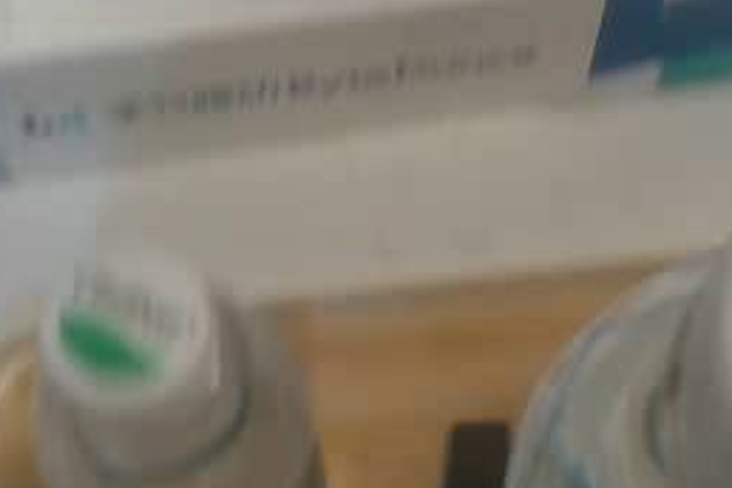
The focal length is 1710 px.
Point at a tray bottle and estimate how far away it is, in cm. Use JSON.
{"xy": [143, 401], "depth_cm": 30.8}
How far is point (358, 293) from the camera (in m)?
0.511
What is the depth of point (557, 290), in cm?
50.9
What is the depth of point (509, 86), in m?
0.521
